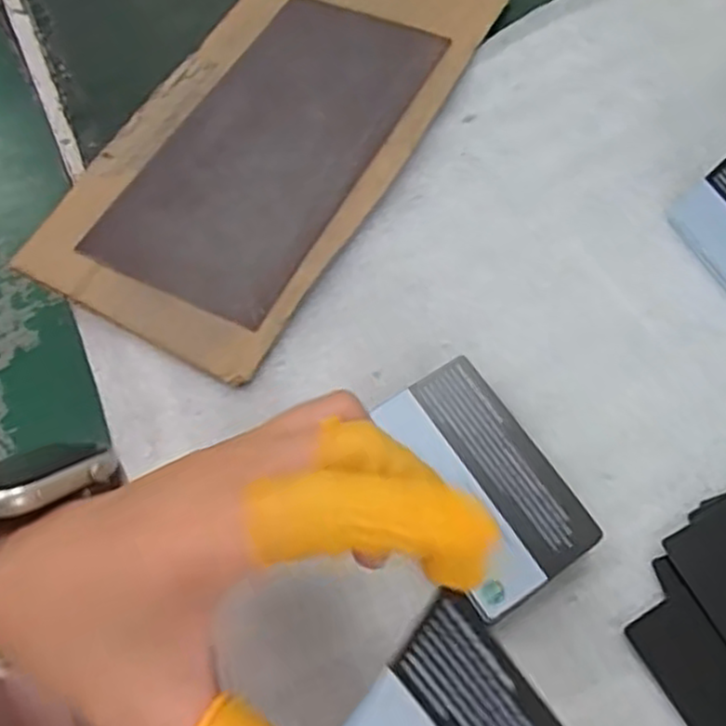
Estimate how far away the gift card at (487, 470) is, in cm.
28.2
